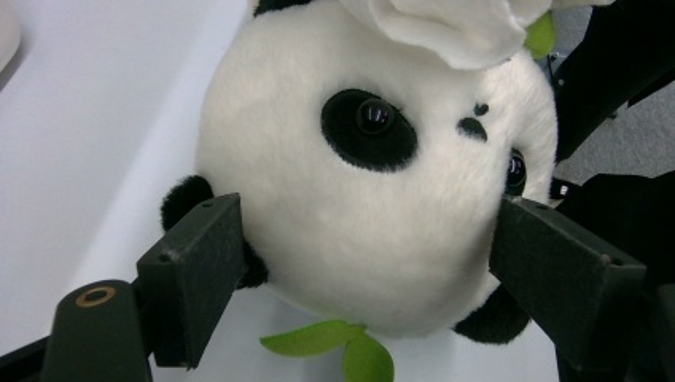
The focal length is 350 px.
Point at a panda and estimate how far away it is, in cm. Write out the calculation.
Position in the image: (374, 198)
Edges: (200, 127), (498, 203)
Apparent size = sqrt((498 - 200)**2 + (203 - 127)**2) = 308 px
Actual size ~ 9.7 cm
Distance from the camera = focal length * actual size / apparent size = 350 * 9.7 / 308 = 11.0 cm
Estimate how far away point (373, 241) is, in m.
0.110
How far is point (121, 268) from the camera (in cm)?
16.3
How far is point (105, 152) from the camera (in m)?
0.187
